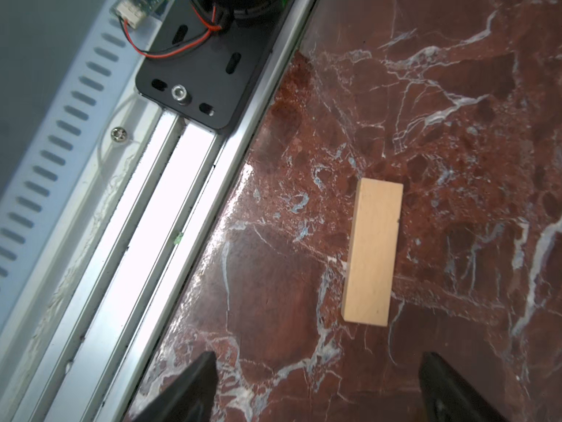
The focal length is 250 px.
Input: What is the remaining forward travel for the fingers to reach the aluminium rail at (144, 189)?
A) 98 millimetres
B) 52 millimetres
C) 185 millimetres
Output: A
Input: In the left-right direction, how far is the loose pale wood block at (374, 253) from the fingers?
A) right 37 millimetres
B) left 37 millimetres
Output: A
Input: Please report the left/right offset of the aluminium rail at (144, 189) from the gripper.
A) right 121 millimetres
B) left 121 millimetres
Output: B
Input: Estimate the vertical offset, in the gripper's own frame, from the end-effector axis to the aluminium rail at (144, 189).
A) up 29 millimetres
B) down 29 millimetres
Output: A
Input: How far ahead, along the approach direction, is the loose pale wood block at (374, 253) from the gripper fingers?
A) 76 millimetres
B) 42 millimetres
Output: A
